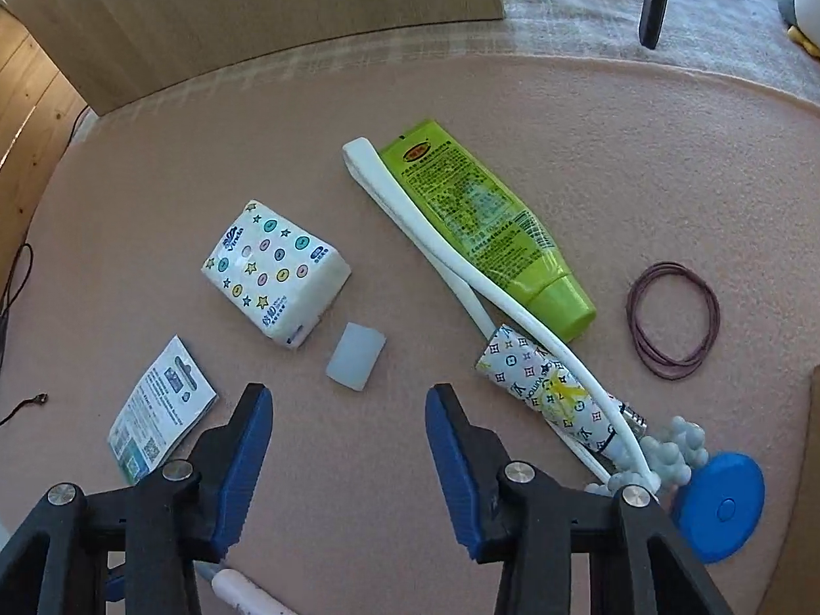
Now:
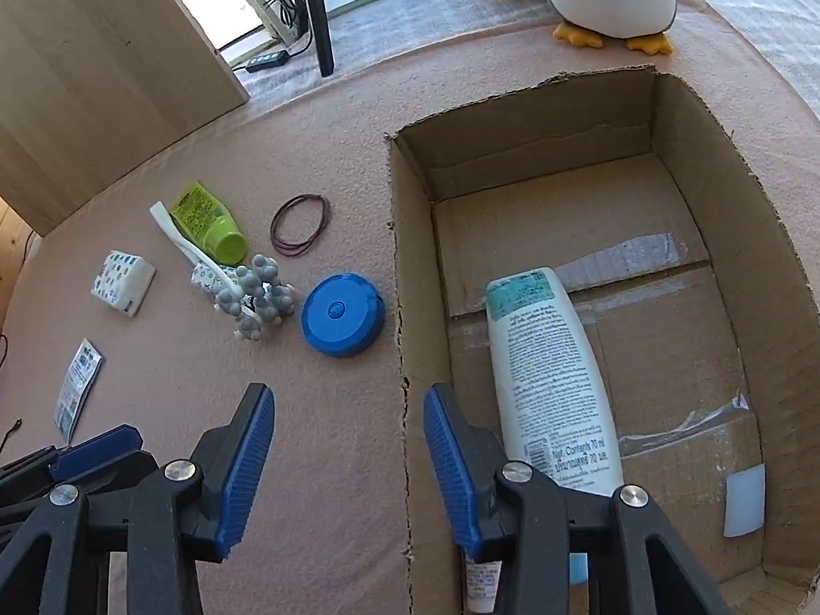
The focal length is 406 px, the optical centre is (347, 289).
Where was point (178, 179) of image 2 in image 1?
[381, 102]
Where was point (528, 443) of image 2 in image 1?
out of view
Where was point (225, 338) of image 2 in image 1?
hidden
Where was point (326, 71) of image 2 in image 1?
[649, 42]
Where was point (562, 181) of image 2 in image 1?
out of view
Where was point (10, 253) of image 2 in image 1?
[51, 130]
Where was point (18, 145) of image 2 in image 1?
out of view
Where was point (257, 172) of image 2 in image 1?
[575, 165]
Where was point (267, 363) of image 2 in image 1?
hidden
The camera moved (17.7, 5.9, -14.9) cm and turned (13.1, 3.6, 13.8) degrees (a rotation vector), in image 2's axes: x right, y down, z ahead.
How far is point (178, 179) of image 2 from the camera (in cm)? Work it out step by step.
Same point in image 1: (381, 102)
Lens distortion: too large to triangulate
Depth by eye ≈ 42.6 cm
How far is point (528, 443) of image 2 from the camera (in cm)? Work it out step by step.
Same point in image 1: out of view, so can't triangulate
Depth by eye ≈ 13.7 cm
